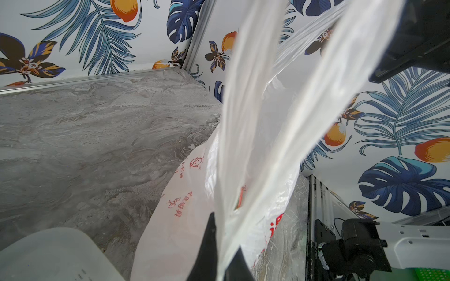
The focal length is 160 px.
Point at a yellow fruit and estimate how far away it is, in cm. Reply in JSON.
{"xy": [129, 14], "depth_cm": 42.1}
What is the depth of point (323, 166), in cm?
63.0
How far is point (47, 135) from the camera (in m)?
0.293
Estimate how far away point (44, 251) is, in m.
0.137
